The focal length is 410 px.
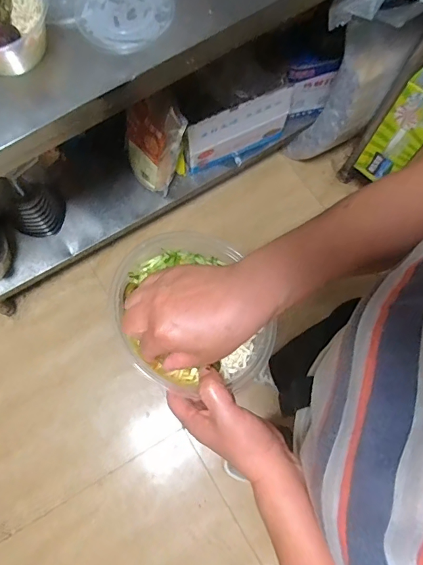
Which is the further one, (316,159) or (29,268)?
(316,159)

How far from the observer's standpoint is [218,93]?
116.9 centimetres

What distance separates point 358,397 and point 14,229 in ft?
3.950

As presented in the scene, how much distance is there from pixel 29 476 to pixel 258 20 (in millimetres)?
1393

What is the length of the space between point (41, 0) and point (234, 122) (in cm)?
68.2

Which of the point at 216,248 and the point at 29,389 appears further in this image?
the point at 216,248

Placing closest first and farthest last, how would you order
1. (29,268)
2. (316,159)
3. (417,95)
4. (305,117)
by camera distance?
(417,95)
(29,268)
(305,117)
(316,159)

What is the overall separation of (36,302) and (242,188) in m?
0.853

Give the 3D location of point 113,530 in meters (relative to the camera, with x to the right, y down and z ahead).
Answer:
(-0.320, 0.782, 1.268)

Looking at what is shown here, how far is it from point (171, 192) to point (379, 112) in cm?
68.5

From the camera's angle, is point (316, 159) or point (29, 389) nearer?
point (29, 389)

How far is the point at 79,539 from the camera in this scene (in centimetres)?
125.2

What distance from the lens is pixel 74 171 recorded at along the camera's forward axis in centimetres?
121.6

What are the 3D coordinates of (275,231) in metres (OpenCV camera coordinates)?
(0.231, -0.198, 1.607)

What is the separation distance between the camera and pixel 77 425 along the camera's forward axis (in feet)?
4.347

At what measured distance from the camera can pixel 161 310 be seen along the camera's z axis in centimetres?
32.1

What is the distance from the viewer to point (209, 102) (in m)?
1.192

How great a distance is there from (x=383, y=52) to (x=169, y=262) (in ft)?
3.111

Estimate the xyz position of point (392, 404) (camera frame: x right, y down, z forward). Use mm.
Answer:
(114, 79, 281)

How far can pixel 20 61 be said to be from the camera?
650 millimetres

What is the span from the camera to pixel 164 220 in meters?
1.478

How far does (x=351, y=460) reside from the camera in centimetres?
28.9

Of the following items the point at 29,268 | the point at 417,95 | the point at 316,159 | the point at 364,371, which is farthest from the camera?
the point at 316,159
